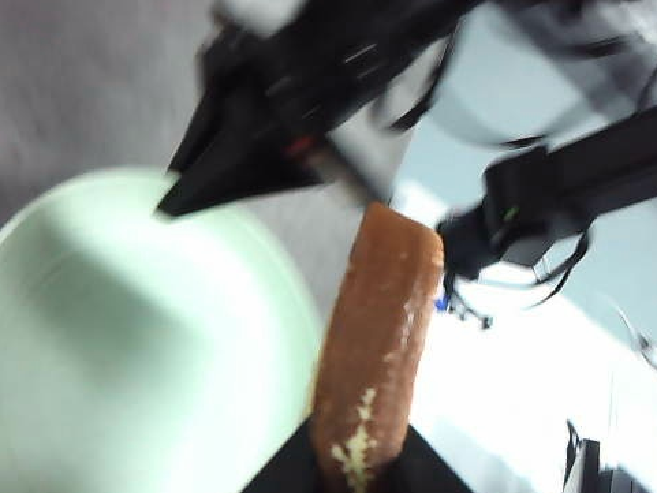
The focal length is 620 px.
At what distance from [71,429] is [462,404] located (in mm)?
353

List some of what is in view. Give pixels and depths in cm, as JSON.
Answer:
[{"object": "bread", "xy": [374, 316], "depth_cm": 9.3}, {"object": "plate", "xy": [114, 384], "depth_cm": 30.7}]

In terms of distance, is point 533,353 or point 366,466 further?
point 533,353

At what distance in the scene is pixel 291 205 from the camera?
524mm

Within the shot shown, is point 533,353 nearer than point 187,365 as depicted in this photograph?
No

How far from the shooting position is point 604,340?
0.702 meters

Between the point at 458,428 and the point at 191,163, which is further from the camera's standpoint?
the point at 458,428

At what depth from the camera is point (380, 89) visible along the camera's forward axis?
0.283 meters

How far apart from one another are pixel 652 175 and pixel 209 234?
0.307m

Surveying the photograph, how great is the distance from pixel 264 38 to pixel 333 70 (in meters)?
0.033

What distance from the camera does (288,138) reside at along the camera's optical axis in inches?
10.75

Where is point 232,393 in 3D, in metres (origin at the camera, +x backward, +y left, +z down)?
(-0.317, 0.049, 0.076)

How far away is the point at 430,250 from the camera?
0.098 metres

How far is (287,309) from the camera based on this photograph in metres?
0.318

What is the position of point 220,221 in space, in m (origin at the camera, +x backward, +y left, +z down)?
(-0.310, 0.053, -0.012)

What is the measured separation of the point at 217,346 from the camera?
0.328 meters

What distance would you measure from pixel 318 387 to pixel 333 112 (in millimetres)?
199

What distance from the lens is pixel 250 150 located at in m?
0.275
